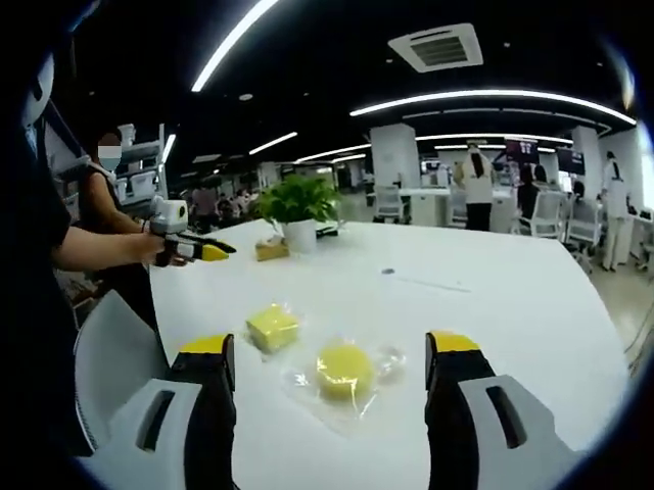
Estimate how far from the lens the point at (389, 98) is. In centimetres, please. 321.6 centimetres.
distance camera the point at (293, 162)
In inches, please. 205.2 inches.
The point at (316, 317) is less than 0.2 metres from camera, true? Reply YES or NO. NO.
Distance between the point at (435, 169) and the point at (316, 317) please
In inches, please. 222.6 inches.
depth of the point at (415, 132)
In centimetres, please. 502.4 centimetres.
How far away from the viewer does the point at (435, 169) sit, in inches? 193.3 inches.
